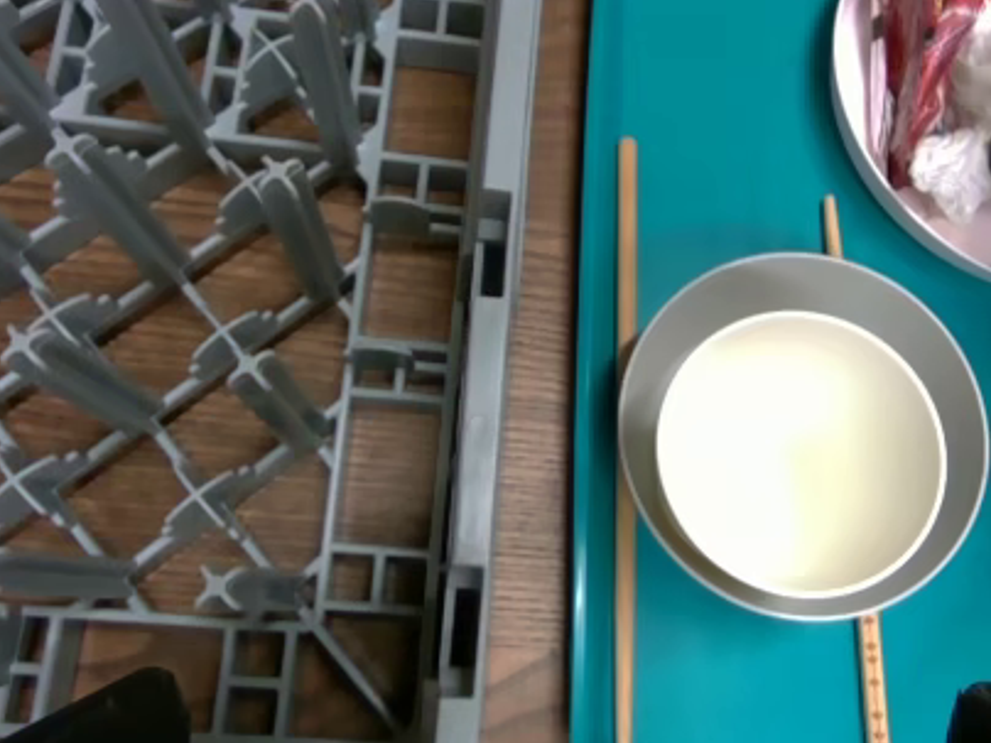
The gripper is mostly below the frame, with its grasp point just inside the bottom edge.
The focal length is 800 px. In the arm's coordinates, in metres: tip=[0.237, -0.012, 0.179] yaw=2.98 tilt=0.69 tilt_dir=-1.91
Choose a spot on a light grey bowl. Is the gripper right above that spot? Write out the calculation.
Light grey bowl: pixel (769, 283)
Where the gripper would land: (487, 646)
Offset right in the picture: about 0.085 m
Offset up in the picture: about 0.118 m
Picture right, in the arm's axes = (cos(yaw), sin(yaw)) = (cos(2.98), sin(2.98)) = (-0.987, 0.161)
Picture up, in the arm's axes = (-sin(yaw), cos(yaw)) = (-0.161, -0.987)
Move = offset right * picture right + offset up * picture up = 0.085 * (-0.987, 0.161) + 0.118 * (-0.161, -0.987) = (-0.103, -0.103) m
New position = tip + move = (0.237, -0.012) + (-0.103, -0.103) = (0.134, -0.115) m
Length of the move = sqrt((-0.103)^2 + (-0.103)^2) = 0.146 m
Lined up (within 0.02 m)? 0.146 >= 0.02, so no
